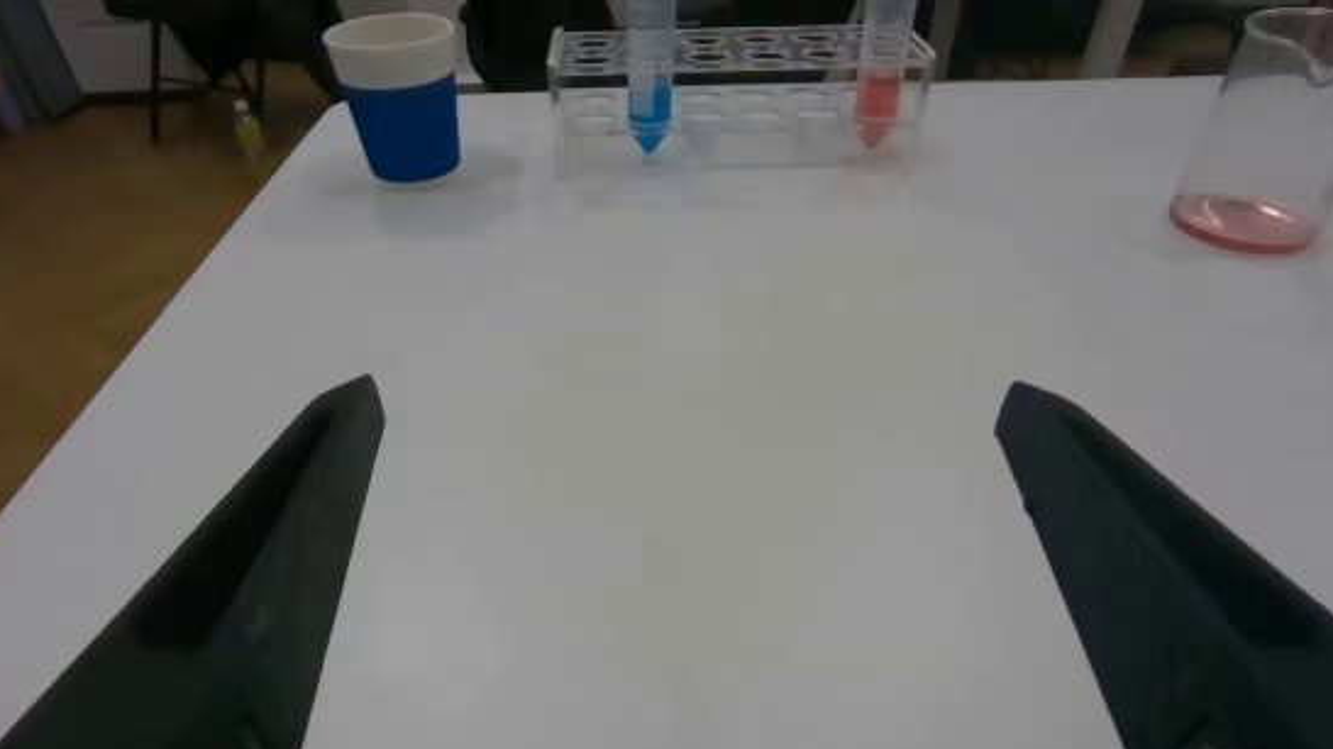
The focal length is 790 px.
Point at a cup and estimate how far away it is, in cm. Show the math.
Location: (389, 50)
Edge pixels: (350, 104), (454, 92)
Size in the image = √((454 − 350)² + (104 − 92)²) = 105 px
Real size ≈ 6.2 cm
Depth = focal length × real size / size in the image = 790 × 6.2 / 105 = 46.6 cm
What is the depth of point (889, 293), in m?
0.406
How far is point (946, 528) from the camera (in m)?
0.290
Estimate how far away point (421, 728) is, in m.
0.236
